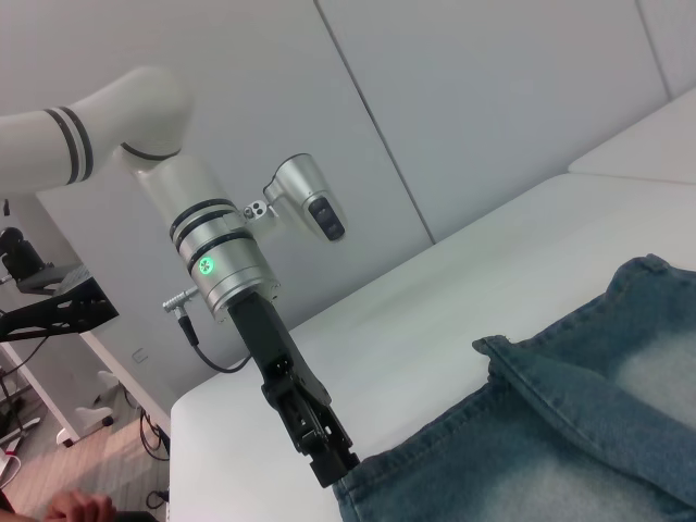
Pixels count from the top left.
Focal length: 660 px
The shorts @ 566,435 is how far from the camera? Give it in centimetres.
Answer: 40.4 centimetres.
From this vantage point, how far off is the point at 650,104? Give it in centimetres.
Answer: 92.1 centimetres.
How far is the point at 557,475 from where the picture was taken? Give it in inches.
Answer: 15.4 inches.
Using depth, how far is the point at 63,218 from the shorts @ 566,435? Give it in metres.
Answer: 0.598 metres.
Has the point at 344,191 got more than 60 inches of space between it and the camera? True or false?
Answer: False.
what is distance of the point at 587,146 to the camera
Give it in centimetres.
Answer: 91.0 centimetres.
